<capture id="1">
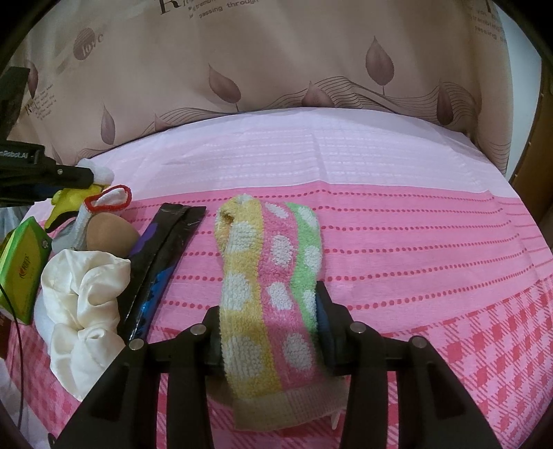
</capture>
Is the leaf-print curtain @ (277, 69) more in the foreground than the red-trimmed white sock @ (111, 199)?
no

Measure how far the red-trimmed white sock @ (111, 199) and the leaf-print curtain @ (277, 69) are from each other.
~11.4 inches

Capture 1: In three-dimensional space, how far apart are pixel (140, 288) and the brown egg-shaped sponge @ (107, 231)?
~2.2 inches

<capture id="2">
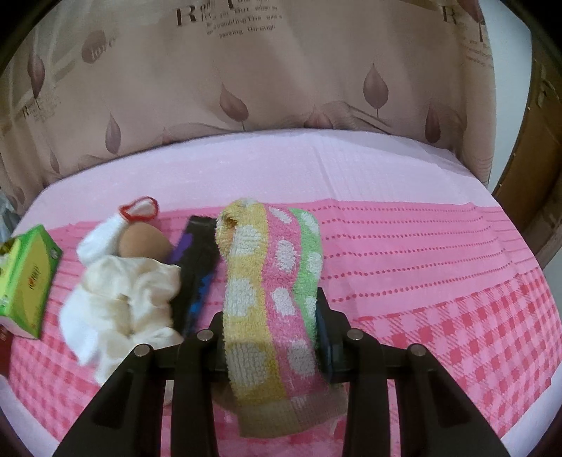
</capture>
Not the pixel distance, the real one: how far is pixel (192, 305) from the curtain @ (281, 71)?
~13.7 inches

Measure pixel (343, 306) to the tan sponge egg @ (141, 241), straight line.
~6.6 inches

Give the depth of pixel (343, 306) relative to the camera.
~6.0 inches

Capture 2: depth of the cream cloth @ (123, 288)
~4.3 inches

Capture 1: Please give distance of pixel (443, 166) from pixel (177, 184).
~12.9 inches

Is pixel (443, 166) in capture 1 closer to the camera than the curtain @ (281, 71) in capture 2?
yes

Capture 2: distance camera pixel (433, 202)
~9.3 inches

